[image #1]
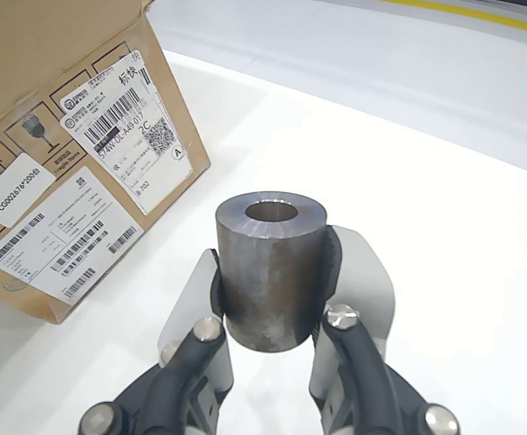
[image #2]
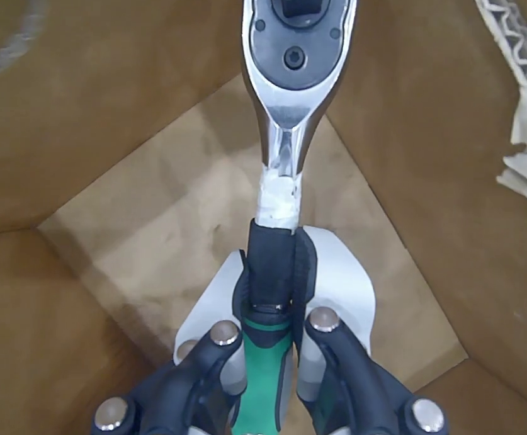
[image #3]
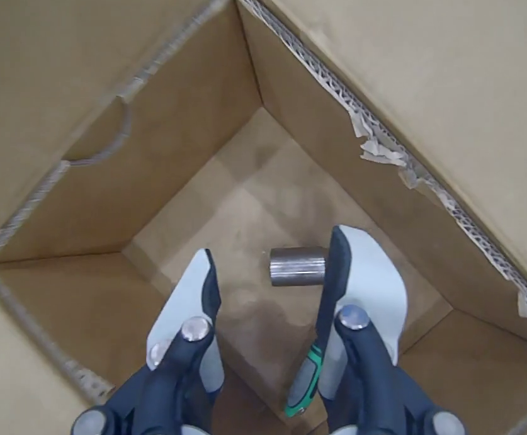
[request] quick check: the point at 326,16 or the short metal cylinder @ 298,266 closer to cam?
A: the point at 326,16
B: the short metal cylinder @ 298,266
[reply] A: the point at 326,16
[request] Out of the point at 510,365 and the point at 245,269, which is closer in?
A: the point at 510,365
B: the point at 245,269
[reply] A: the point at 510,365
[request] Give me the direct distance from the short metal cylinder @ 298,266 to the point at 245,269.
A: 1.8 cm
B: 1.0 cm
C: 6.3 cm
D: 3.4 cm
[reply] C: 6.3 cm
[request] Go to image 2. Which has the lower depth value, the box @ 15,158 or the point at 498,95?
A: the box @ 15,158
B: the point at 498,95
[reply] B: the point at 498,95
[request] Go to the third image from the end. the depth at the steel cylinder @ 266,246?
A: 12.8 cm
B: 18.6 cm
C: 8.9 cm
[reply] C: 8.9 cm
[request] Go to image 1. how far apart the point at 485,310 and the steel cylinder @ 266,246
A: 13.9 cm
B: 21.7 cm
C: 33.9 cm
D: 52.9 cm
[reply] B: 21.7 cm
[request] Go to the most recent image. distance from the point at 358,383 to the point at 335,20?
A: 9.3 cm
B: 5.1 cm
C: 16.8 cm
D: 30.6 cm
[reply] C: 16.8 cm
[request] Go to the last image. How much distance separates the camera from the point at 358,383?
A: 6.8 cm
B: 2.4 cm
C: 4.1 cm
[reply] A: 6.8 cm
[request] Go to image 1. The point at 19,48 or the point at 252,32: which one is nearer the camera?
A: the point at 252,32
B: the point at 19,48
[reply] B: the point at 19,48
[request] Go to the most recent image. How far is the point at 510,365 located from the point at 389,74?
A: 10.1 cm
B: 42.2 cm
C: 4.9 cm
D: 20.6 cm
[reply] D: 20.6 cm
